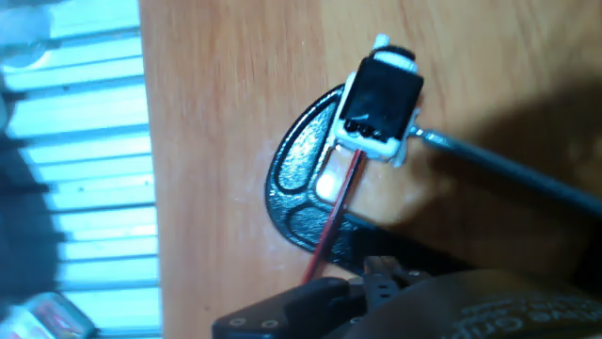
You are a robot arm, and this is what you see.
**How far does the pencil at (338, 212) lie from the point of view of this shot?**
Approx. 35.2 centimetres.

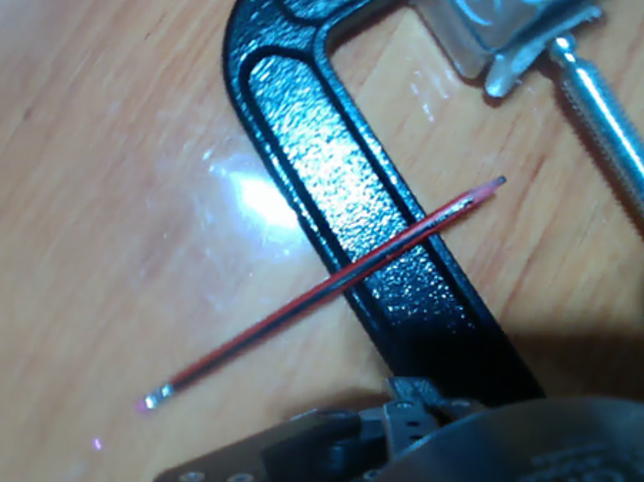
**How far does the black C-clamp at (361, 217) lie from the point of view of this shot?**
Approx. 26.9 centimetres.

